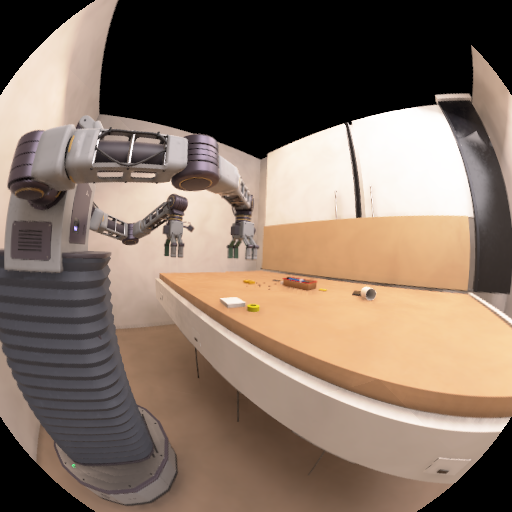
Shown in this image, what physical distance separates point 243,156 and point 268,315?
3165 millimetres

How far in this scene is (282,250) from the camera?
2.281 meters

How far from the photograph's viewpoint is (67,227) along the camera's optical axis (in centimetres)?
25.5

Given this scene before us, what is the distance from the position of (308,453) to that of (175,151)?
1.361 m

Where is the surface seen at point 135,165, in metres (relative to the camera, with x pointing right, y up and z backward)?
(-0.199, 0.149, -0.229)

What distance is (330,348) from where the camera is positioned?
14.61 inches

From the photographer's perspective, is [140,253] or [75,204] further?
[140,253]

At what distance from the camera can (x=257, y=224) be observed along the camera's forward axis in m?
3.306

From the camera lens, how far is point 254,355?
0.430m

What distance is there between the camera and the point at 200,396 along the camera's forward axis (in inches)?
40.18

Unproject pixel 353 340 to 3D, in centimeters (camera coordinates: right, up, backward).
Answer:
(25.8, -22.4, -39.9)

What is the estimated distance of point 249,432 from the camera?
0.725 metres

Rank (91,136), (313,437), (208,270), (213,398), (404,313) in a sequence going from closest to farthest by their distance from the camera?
(91,136) < (313,437) < (404,313) < (213,398) < (208,270)

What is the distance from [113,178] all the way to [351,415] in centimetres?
62.6

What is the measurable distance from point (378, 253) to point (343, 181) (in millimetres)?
853

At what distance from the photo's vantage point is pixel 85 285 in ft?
0.924

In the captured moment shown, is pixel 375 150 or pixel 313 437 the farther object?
pixel 375 150

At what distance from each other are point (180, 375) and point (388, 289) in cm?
181.0

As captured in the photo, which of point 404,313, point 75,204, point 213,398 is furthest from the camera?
point 213,398

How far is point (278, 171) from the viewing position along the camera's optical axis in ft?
7.949

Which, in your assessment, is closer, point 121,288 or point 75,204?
point 75,204

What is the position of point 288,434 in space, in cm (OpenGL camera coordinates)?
(19.5, -106.8, -70.3)

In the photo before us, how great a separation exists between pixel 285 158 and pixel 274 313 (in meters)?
2.342
